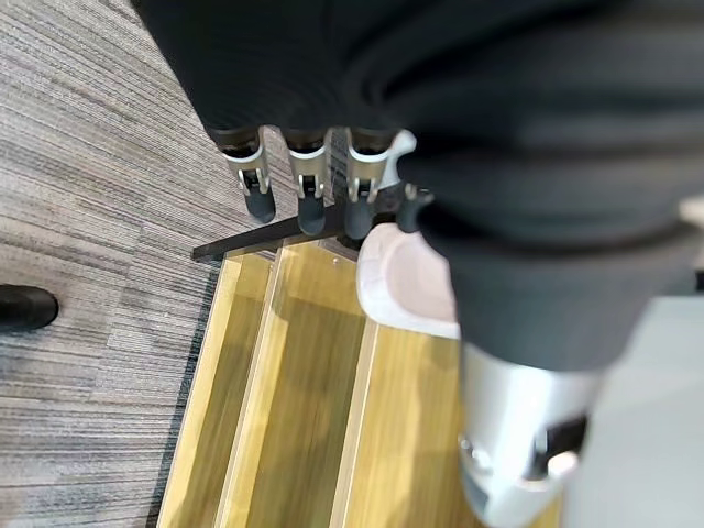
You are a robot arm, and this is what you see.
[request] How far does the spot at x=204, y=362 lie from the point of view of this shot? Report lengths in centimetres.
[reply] ~53.8 cm
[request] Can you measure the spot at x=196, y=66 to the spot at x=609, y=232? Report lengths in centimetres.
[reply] ~7.0 cm
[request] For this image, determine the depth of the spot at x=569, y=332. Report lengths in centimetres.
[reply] ~5.3 cm
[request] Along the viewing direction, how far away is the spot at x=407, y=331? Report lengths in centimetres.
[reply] ~31.7 cm
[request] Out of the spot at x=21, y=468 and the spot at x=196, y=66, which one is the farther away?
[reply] The spot at x=21, y=468
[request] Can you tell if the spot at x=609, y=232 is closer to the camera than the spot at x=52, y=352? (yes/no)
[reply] Yes
